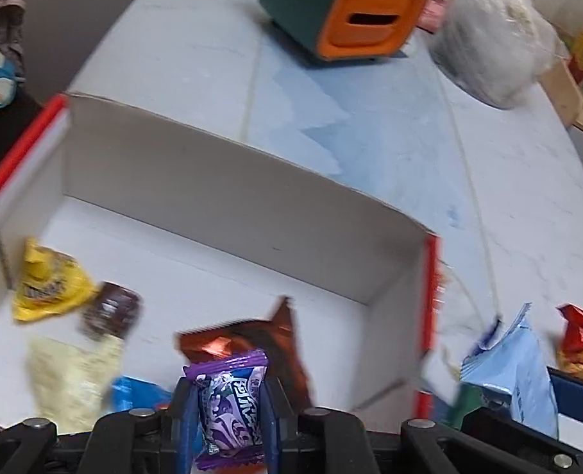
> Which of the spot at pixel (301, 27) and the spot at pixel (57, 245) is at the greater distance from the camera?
The spot at pixel (301, 27) lies farther out.
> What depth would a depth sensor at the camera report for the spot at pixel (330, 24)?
533 mm.
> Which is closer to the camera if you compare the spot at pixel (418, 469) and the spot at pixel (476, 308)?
The spot at pixel (418, 469).
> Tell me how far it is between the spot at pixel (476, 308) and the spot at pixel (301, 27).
Looks like 382 mm.
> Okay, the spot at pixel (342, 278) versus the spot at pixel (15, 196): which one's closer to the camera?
The nearer one is the spot at pixel (15, 196).
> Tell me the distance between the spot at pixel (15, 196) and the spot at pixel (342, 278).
I'd say 248 mm.
